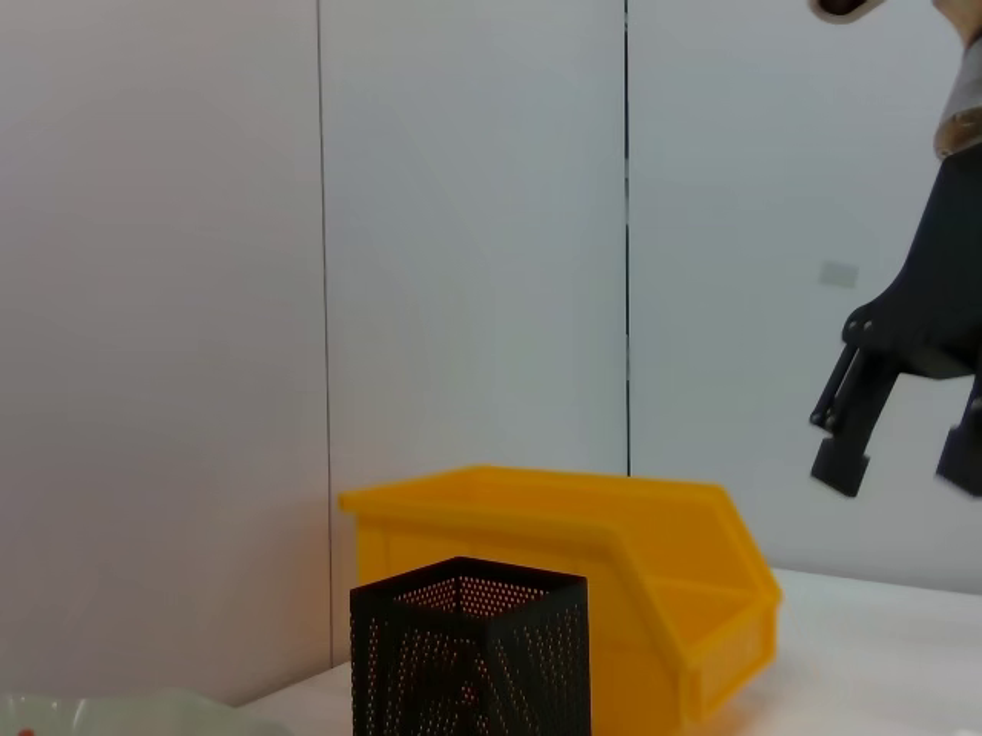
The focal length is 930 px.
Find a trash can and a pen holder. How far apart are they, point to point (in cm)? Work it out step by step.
Trash can: pixel (614, 568), depth ~ 44.6 cm
Pen holder: pixel (468, 652), depth ~ 33.9 cm
Offset across the image ~ 6.8 cm
Depth offset = 44.6 - 33.9 = 10.7 cm
Straight-line distance = sqrt(offset across the image**2 + depth offset**2) = sqrt(6.8**2 + 10.7**2) = 12.7 cm
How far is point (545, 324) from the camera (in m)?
0.809
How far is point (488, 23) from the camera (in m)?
0.741
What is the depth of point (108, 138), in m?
0.487
